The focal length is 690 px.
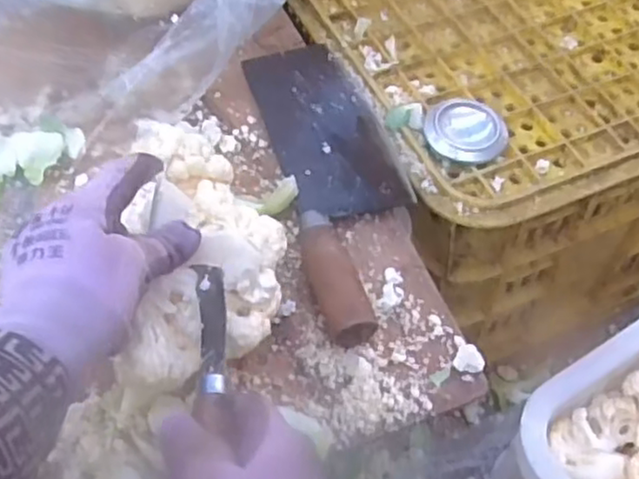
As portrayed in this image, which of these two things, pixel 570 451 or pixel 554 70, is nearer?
pixel 570 451

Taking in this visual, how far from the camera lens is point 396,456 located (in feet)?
2.27

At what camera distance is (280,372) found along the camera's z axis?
1.428ft

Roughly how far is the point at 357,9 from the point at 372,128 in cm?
17.5

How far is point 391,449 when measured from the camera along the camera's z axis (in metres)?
0.69

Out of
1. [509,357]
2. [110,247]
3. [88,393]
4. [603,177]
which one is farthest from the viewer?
[509,357]

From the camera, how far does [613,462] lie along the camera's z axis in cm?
42.3

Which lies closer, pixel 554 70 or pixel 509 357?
pixel 554 70

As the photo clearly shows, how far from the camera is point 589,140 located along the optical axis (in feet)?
1.82

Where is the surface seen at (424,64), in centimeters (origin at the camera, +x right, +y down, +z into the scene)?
(9.2, -15.3, 60.9)

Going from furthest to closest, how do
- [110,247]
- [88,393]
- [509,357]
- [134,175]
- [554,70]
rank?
[509,357]
[554,70]
[88,393]
[134,175]
[110,247]

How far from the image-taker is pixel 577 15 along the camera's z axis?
649 millimetres

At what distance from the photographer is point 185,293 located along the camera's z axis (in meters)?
0.39

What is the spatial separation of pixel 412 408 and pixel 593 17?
43.3cm

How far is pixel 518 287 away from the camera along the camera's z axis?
64.9cm

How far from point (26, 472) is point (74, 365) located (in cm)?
4.5

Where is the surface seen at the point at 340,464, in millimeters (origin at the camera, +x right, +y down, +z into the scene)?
(21, 223, 680)

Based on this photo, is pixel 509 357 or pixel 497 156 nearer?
pixel 497 156

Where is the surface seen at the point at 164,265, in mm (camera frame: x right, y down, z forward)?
(-80, 13, 356)

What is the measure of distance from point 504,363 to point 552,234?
0.22 metres

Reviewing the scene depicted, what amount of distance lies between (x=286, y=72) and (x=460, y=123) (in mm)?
150

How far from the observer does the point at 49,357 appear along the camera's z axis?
0.923ft

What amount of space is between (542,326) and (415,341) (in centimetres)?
34.7
